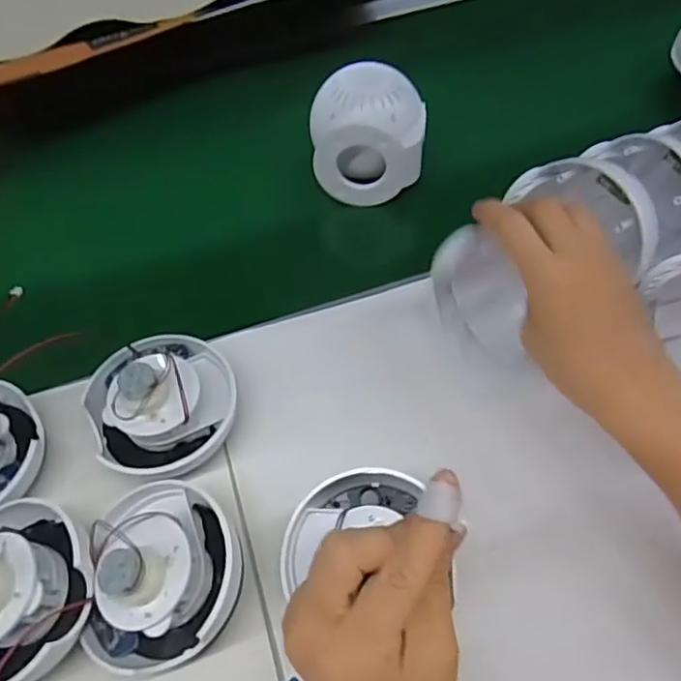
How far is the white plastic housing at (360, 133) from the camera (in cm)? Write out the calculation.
Opposite edges: (368, 60), (368, 206)
Physical span ≈ 13.7 cm
Span in the image = 206 - 60 = 146 px
Focal length ≈ 630 px
Distance from the camera = focal length × physical span / span in the image = 630 × 13.7 / 146 = 59.1 cm
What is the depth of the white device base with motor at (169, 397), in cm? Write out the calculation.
Opposite edges: (83, 403), (237, 403)
Physical span ≈ 10.8 cm
Span in the image = 237 - 83 = 154 px
Distance from the camera = focal length × physical span / span in the image = 630 × 10.8 / 154 = 44.2 cm
